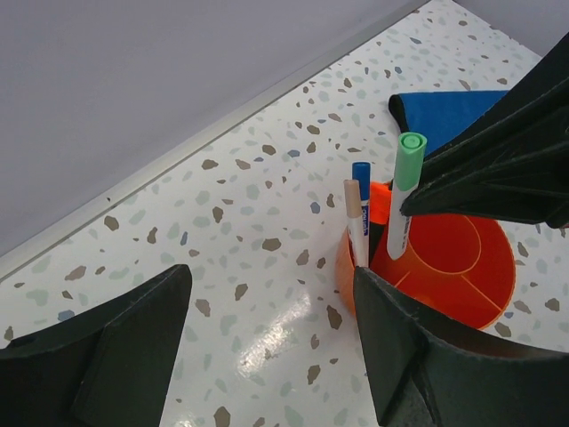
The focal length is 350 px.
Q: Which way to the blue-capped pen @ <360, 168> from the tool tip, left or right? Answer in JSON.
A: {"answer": "right"}
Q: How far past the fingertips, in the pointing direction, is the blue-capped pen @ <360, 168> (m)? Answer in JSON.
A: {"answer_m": 0.139}
